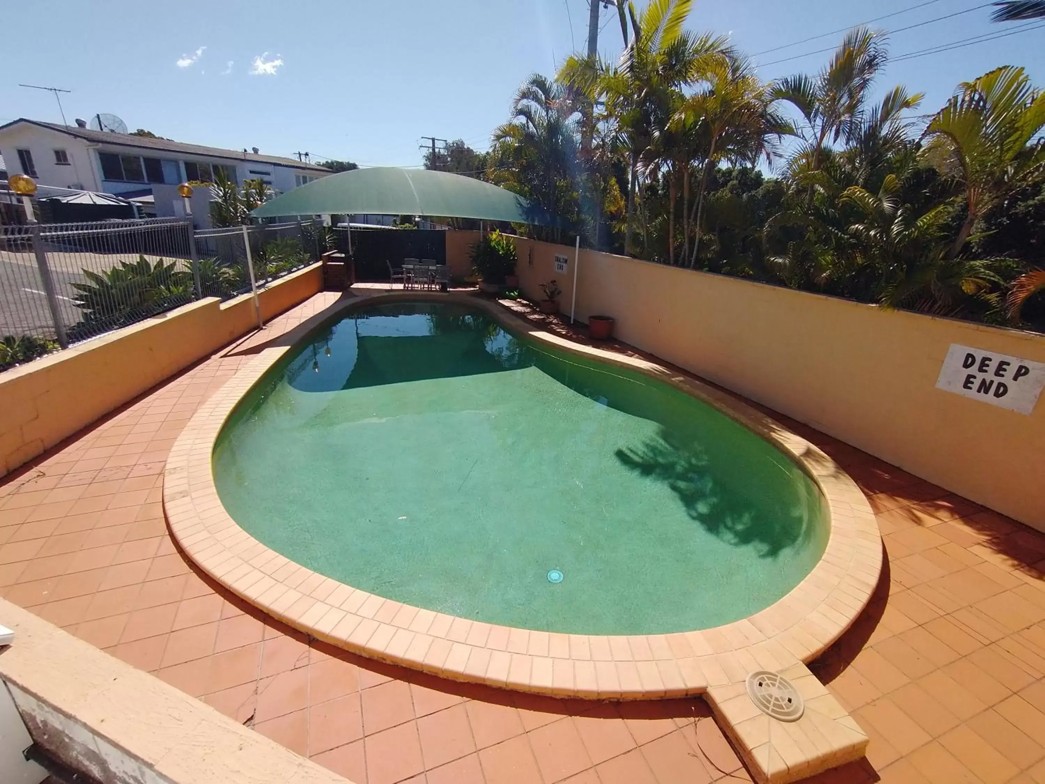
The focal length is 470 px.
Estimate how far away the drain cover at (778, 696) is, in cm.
271.7
